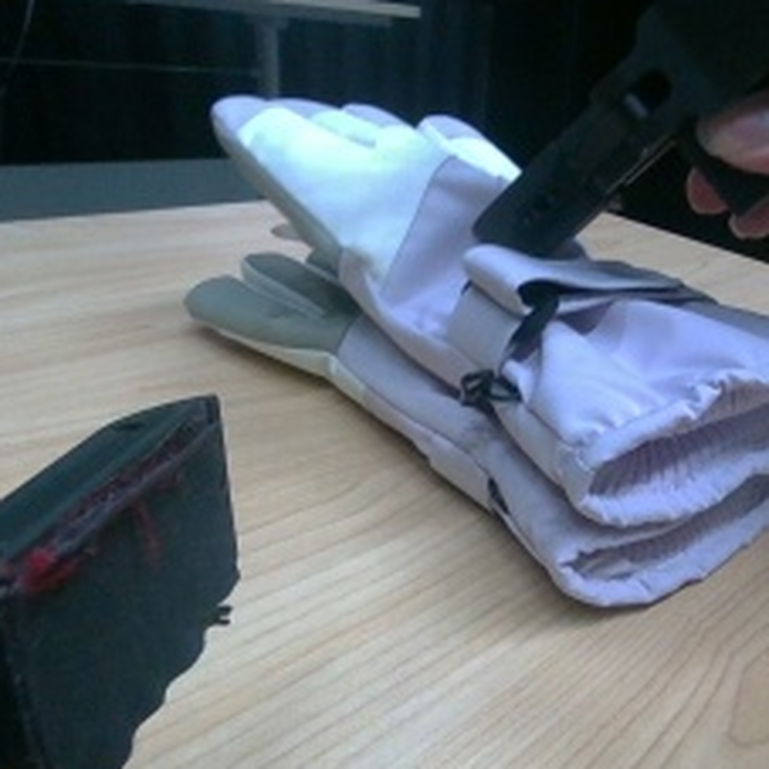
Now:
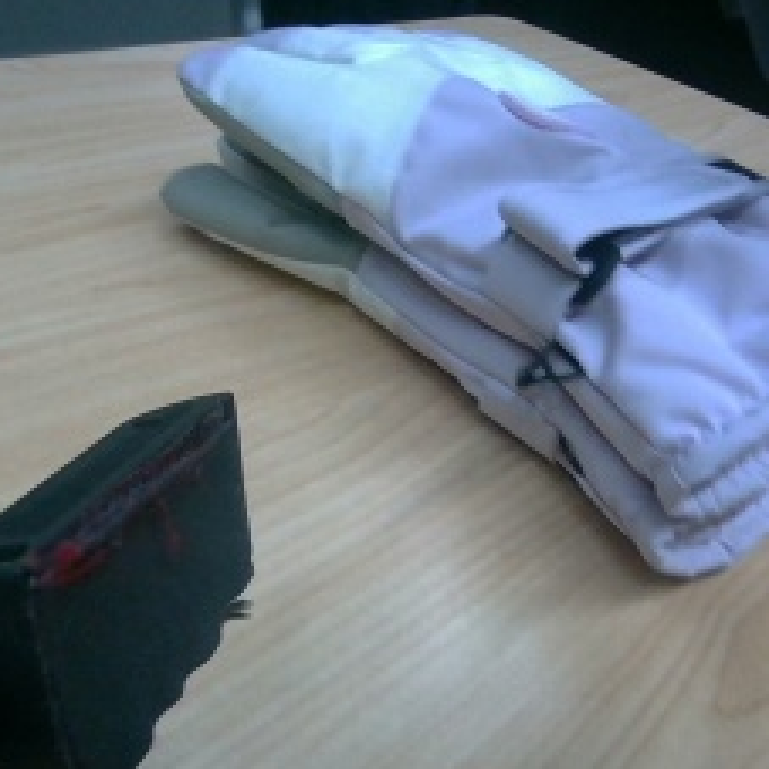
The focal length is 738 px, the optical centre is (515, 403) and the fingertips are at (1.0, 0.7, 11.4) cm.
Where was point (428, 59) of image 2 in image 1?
[437, 146]
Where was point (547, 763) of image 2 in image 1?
out of view
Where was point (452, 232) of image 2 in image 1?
[436, 300]
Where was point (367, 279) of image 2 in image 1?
[345, 358]
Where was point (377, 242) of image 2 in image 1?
[364, 307]
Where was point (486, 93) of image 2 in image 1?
[482, 177]
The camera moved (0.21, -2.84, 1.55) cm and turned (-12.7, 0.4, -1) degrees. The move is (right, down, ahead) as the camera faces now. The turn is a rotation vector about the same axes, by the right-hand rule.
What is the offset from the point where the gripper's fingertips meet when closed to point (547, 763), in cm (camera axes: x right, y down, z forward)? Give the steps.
In image 1: out of view, so can't triangulate
Estimated depth: about 14.4 cm
Right of the camera = (x - centre x) * depth / focal length = (547 - 515) * 14.4 / 738 = 0.6 cm
Down from the camera = (y - centre y) * depth / focal length = (763 - 403) * 14.4 / 738 = 7.0 cm
Offset = (right, down, depth) - fingertips = (0.6, 7.0, 14.4) - (1.0, 0.7, 11.4) = (-0.4, 6.3, 3.0) cm
Between the fingers? no
